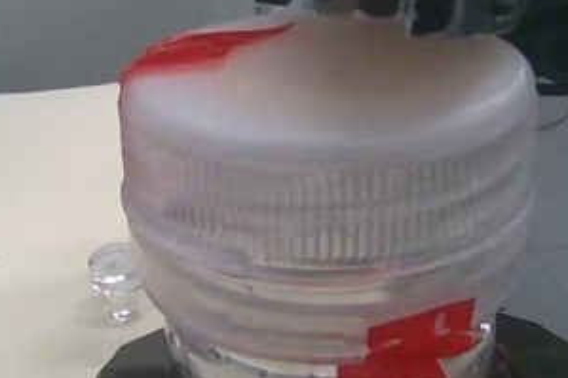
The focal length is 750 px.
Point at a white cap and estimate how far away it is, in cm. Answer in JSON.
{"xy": [310, 152], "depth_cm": 5.8}
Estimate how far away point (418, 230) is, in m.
0.060
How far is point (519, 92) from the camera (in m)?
0.063
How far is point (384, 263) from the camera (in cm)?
6.1
